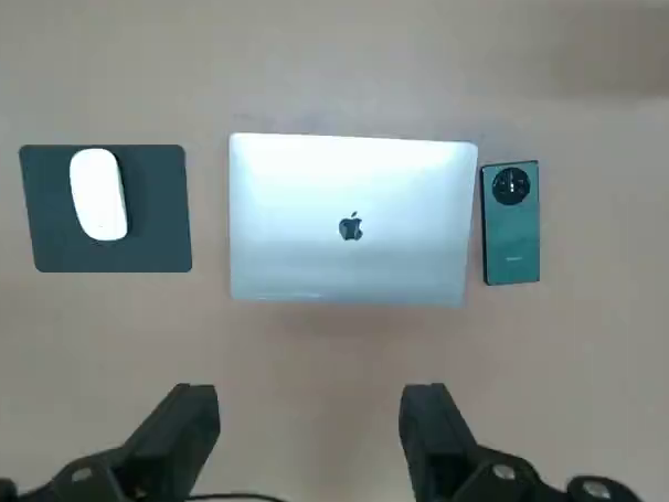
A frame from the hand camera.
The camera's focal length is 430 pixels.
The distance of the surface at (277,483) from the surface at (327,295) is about 0.302 meters.
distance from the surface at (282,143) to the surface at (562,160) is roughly 0.354 meters
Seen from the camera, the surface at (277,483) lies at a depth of 0.622 meters.
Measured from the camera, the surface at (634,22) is 0.508 meters away.
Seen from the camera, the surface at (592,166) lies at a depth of 0.537 meters.
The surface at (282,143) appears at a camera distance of 0.529 meters.
